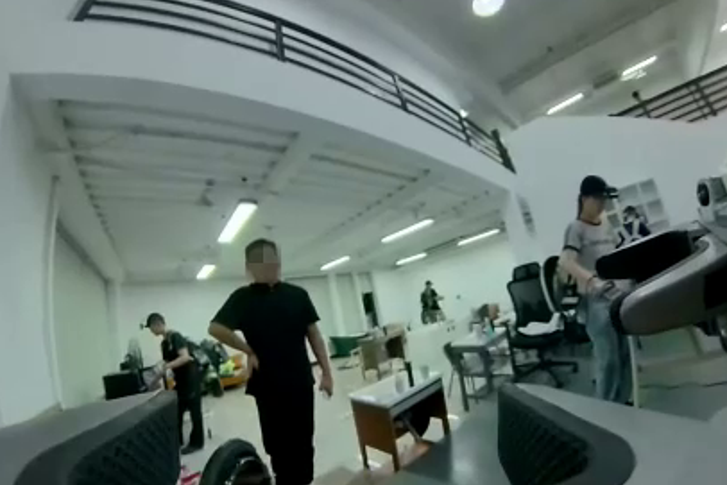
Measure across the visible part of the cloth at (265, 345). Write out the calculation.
Real span ≈ 59.4 cm
Opposite edges: (265, 285), (265, 392)
Span in pixels = 392 - 285 = 107 px
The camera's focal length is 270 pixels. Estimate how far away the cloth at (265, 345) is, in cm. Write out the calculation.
Depth = focal length * real span / span in pixels = 270 * 59.4 / 107 = 149.9 cm
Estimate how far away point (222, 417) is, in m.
3.576
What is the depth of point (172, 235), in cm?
365.5
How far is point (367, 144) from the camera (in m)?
2.127
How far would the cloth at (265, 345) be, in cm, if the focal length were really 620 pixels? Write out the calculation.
Depth = focal length * real span / span in pixels = 620 * 59.4 / 107 = 344.2 cm
